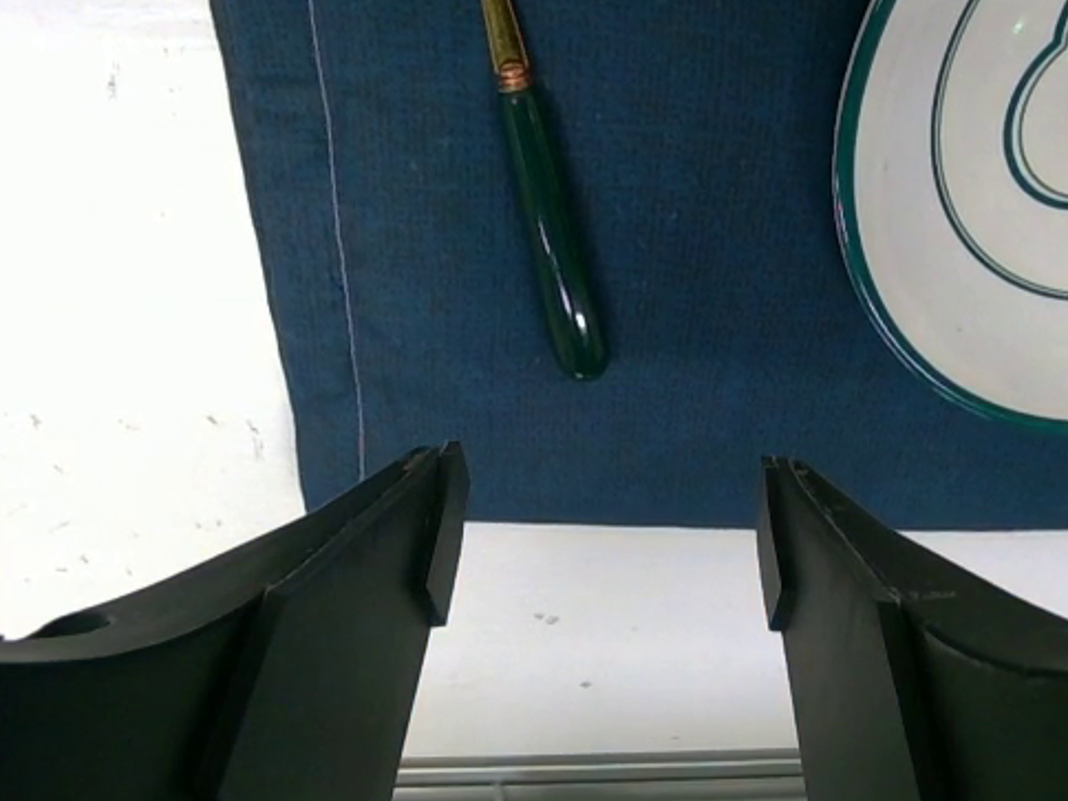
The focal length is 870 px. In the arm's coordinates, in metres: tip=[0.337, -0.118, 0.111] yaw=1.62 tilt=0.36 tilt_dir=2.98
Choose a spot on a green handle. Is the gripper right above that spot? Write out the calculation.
Green handle: pixel (550, 252)
Where the gripper would land: (592, 255)
Gap right in the picture ~ -0.011 m
Gap up in the picture ~ 0.003 m
Picture right, in the arm's axes = (cos(yaw), sin(yaw)) = (cos(1.62), sin(1.62)) = (-0.049, 0.999)
Picture up, in the arm's axes = (-sin(yaw), cos(yaw)) = (-0.999, -0.049)
Move = gap right * picture right + gap up * picture up = -0.011 * (-0.049, 0.999) + 0.003 * (-0.999, -0.049) = (-0.002, -0.011) m
New position = tip + move = (0.337, -0.118) + (-0.002, -0.011) = (0.335, -0.129) m
Distance to move = sqrt((-0.002)**2 + (-0.011)**2) = 0.011 m
Lined up (within 0.02 m)? 0.011 < 0.02, so yes
